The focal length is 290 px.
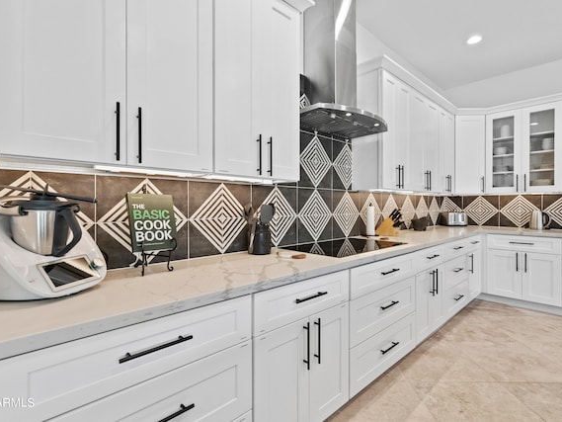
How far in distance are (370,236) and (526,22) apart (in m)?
2.59

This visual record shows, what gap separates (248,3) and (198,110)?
70cm

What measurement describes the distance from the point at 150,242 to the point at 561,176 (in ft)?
14.4

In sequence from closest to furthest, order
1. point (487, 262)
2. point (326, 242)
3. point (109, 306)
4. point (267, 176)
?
point (109, 306), point (267, 176), point (326, 242), point (487, 262)

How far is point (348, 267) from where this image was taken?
1611mm

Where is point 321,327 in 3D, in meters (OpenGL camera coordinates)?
(0.20, -0.59, -1.46)

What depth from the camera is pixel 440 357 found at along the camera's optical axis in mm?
2310

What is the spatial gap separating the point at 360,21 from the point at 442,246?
2336 millimetres

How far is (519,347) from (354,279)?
199 cm

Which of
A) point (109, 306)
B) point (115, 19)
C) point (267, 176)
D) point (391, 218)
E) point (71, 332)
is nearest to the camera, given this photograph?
point (71, 332)

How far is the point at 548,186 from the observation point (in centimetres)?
346

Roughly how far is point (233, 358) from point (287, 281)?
1.24ft

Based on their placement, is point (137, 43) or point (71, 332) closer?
point (71, 332)

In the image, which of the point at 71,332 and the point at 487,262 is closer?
the point at 71,332

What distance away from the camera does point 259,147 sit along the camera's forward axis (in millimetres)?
1625

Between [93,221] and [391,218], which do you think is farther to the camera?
[391,218]

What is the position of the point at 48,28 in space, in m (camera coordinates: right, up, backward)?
(-0.78, 0.62, -0.97)

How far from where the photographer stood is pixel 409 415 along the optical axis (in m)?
1.68

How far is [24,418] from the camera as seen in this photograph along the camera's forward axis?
68 cm

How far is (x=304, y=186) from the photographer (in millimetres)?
2351

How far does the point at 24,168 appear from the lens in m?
1.18

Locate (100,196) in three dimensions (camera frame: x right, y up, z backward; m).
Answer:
(-0.86, 0.07, -1.36)

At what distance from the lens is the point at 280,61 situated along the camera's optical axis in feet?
5.66
